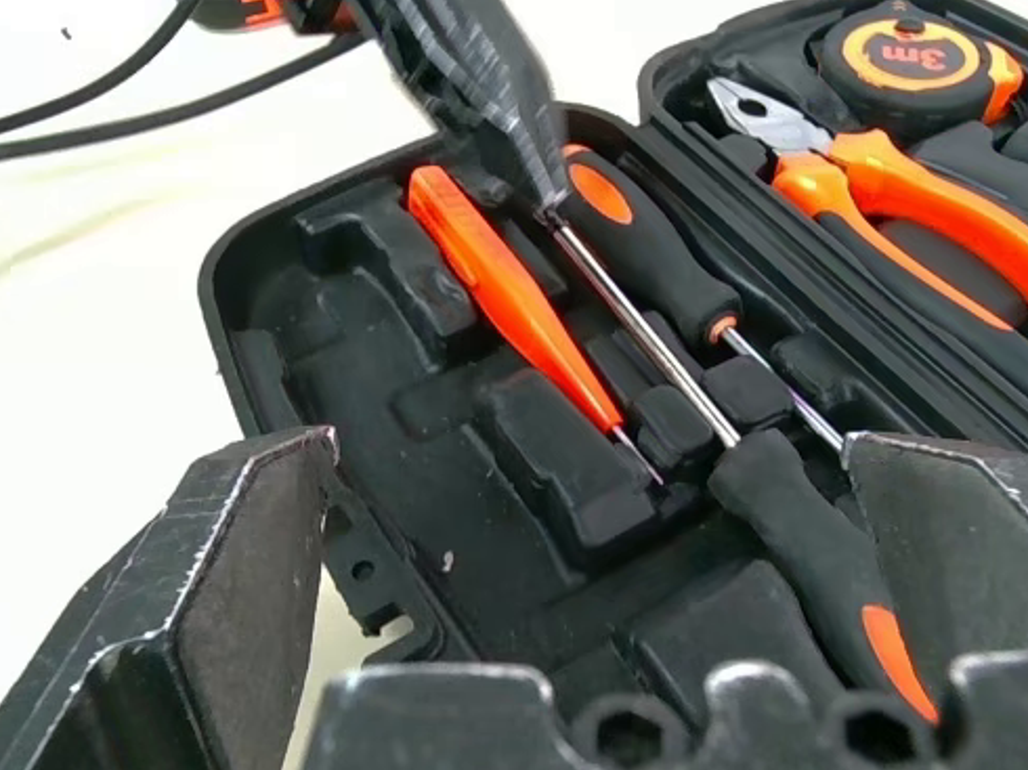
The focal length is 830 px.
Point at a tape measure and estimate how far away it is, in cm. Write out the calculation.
Location: (909, 72)
Edges: (827, 34), (997, 117)
Apparent size = sqrt((997 - 827)**2 + (117 - 34)**2) = 189 px
Real size ~ 6.4 cm
Depth = focal length * real size / apparent size = 830 * 6.4 / 189 = 28.1 cm
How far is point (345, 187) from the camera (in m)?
0.247
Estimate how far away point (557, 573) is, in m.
0.195
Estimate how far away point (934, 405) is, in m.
0.194
